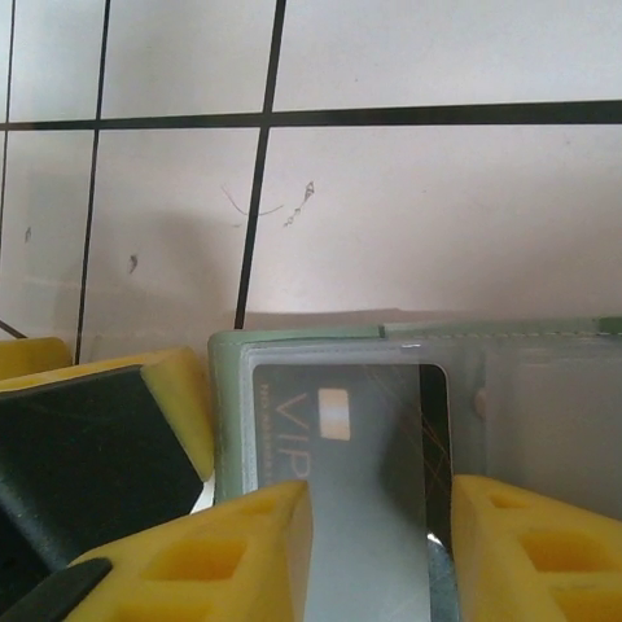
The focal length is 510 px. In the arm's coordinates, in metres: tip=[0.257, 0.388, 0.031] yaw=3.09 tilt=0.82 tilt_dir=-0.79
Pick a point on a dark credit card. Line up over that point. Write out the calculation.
Dark credit card: at (344, 428)
Going straight down, the gripper lands at: (424, 487)
Error right in the image ≈ -0.020 m
Error up in the image ≈ 0.010 m
Image right, in the arm's axes = (cos(yaw), sin(yaw)) = (cos(3.09), sin(3.09)) = (-0.999, 0.052)
Image up, in the arm's axes = (-sin(yaw), cos(yaw)) = (-0.052, -0.999)
Move = error right × image right + error up × image up = -0.020 × (-0.999, 0.052) + 0.010 × (-0.052, -0.999) = (0.019, -0.011) m
Goal = tip + move = (0.257, 0.388) + (0.019, -0.011) = (0.276, 0.377) m
Distance to move = √(0.019² + (-0.011)²) = 0.022 m
Lined up already (within 0.02 m)? 0.022 ≥ 0.02, so no
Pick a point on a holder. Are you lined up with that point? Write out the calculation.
Holder: at (603, 428)
Going straight down, the gripper lands at: (424, 487)
Error right in the image ≈ 0.034 m
Error up in the image ≈ 0.015 m
Image right, in the arm's axes = (cos(yaw), sin(yaw)) = (cos(3.09), sin(3.09)) = (-0.999, 0.052)
Image up, in the arm's axes = (-sin(yaw), cos(yaw)) = (-0.052, -0.999)
Move = error right × image right + error up × image up = 0.034 × (-0.999, 0.052) + 0.015 × (-0.052, -0.999) = (-0.035, -0.013) m
Goal = tip + move = (0.257, 0.388) + (-0.035, -0.013) = (0.222, 0.375) m
Distance to move = √((-0.035)² + (-0.013)²) = 0.037 m
Lined up (within 0.02 m)? 0.037 ≥ 0.02, so no
